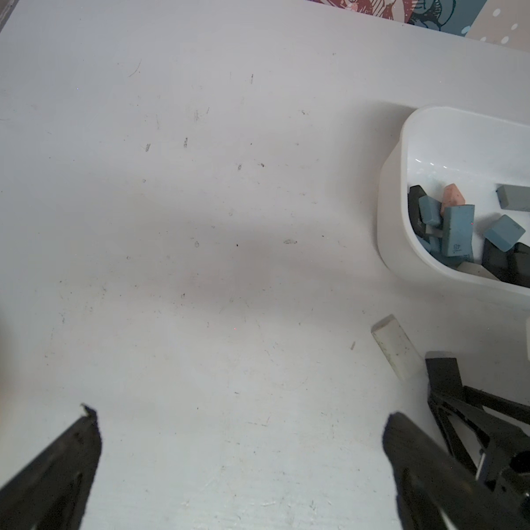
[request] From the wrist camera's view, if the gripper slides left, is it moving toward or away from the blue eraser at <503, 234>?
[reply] Away from
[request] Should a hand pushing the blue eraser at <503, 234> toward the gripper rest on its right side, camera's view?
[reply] Yes
